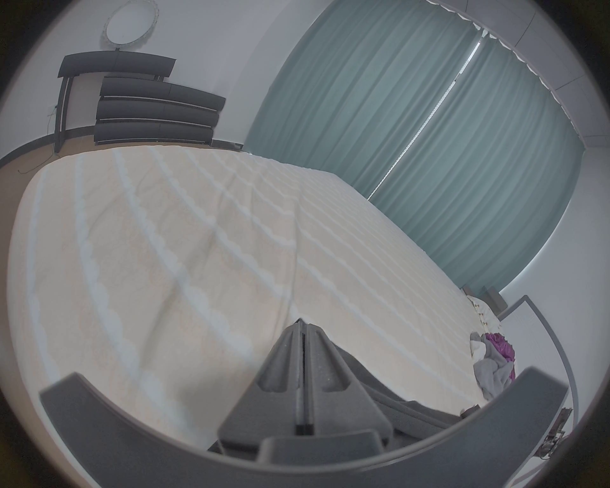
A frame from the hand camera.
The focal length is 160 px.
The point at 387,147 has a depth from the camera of 1.20 m.
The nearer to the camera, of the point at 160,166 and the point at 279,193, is the point at 160,166.
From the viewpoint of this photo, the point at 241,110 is 1.49 m away.
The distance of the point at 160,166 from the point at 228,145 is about 1.97 m.
